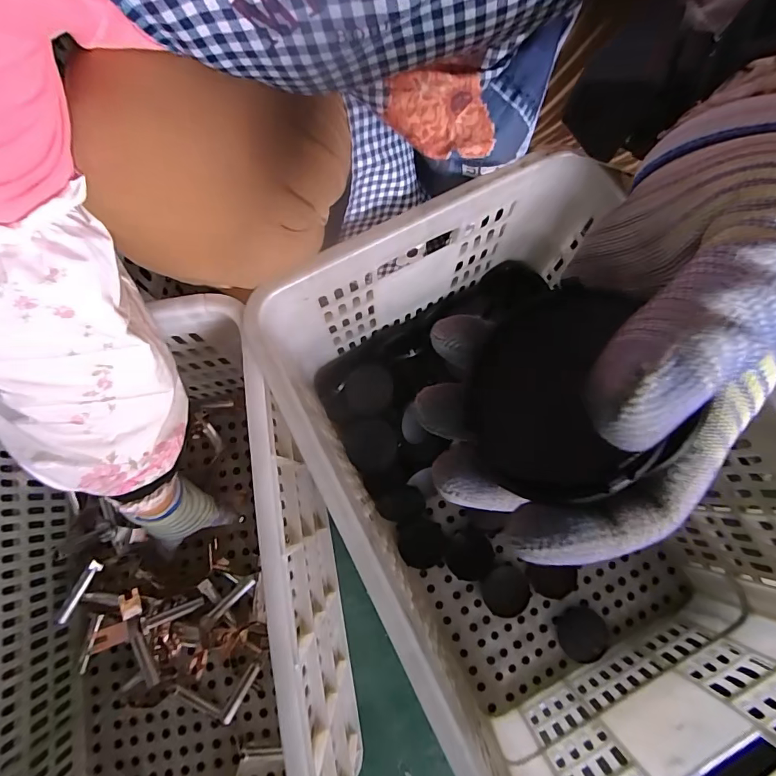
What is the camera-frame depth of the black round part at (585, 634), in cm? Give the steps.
Opposite edges: (582, 604), (582, 664)
True span parallel to the image plane ~ 7.7 cm
Span in pixels = 664 - 604 = 60 px
Focal length ~ 440 px
Distance from the camera = focal length * true span / span in pixels = 440 * 7.7 / 60 = 56.5 cm
